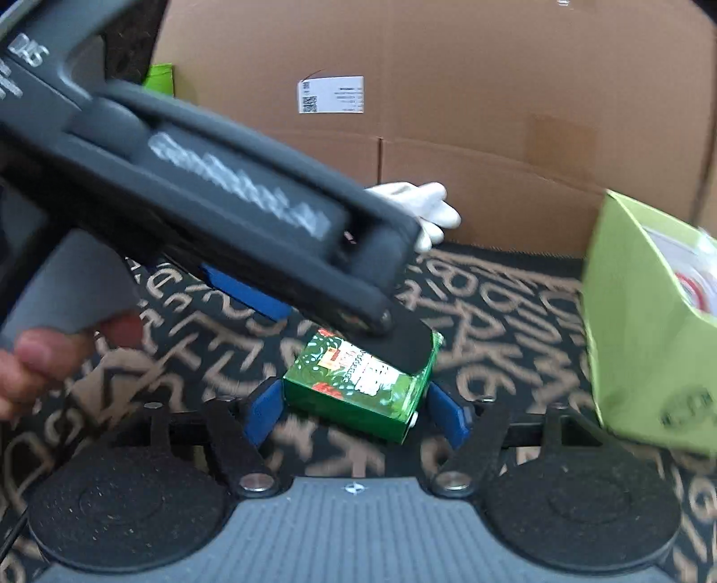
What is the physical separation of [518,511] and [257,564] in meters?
0.043

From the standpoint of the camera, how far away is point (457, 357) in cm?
19.2

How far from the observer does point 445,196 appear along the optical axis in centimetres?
31.8

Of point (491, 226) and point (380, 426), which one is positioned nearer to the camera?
point (380, 426)

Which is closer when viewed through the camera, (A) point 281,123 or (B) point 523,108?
(B) point 523,108

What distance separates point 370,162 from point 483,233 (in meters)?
0.141

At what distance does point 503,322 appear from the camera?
0.222 meters

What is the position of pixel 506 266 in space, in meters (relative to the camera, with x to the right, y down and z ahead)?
(0.143, -0.035, 0.295)

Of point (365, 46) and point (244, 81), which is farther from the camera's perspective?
point (244, 81)

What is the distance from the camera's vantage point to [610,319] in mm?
168

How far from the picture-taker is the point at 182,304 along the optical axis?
222 mm

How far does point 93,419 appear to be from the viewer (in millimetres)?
133

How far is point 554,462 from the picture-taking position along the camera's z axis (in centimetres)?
5.6

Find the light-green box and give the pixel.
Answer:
(650, 341)

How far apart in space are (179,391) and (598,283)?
0.291 metres

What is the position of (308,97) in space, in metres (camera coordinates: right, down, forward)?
(-0.055, -0.232, 0.319)

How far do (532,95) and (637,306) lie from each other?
0.683 feet

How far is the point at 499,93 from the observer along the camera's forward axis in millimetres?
238
